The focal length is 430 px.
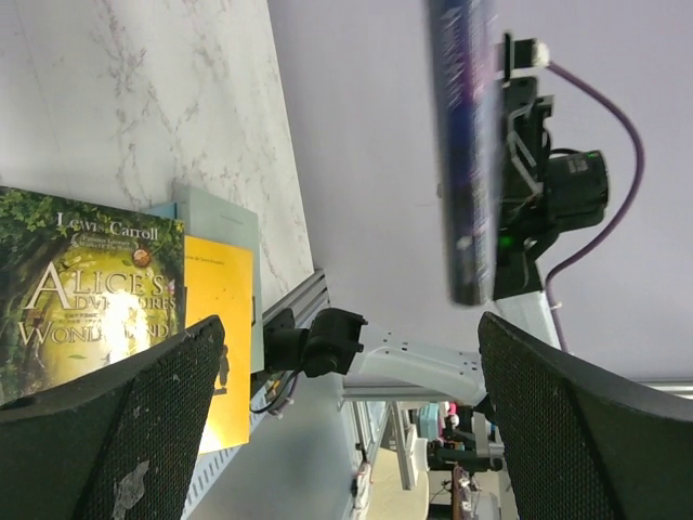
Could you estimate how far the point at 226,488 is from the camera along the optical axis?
522 millimetres

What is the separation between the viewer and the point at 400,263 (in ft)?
2.906

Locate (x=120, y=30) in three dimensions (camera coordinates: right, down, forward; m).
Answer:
(-0.236, -0.235, 0.426)

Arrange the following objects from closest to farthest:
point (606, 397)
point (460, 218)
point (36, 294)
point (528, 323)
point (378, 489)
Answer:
point (606, 397) < point (460, 218) < point (36, 294) < point (528, 323) < point (378, 489)

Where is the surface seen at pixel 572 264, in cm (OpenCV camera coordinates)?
(42.0, 0.6, 80.8)

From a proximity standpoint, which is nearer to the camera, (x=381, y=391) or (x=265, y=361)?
(x=265, y=361)

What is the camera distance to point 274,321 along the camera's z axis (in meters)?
0.678

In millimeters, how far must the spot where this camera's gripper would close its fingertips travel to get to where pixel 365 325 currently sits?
479

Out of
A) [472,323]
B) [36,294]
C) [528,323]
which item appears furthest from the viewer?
[472,323]

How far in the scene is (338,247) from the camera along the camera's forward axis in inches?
35.74

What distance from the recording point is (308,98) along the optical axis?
0.838 m

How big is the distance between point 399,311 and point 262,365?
409 millimetres

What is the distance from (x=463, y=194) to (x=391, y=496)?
1.787 meters

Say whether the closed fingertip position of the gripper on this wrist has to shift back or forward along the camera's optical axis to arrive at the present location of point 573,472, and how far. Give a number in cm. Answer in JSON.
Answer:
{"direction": "back", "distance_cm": 6.9}

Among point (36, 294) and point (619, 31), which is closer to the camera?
point (36, 294)

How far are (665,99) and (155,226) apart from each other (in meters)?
0.808

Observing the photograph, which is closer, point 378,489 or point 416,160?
point 416,160

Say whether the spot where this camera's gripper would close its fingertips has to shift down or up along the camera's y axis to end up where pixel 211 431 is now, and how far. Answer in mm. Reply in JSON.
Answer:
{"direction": "down", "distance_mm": 153}

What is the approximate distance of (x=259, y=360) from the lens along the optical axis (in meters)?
0.563

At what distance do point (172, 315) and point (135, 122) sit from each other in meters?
0.207

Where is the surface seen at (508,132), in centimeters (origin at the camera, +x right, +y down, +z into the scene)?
(10.0, -8.3, 27.0)

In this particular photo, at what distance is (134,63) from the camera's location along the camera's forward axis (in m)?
0.440

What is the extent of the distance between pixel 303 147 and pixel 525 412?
0.822 meters

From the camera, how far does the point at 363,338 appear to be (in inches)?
23.66

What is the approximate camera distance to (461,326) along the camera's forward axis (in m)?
0.890

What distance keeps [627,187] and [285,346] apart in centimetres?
65.5

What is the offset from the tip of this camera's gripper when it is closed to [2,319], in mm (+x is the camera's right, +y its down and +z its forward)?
(-234, 20, 133)
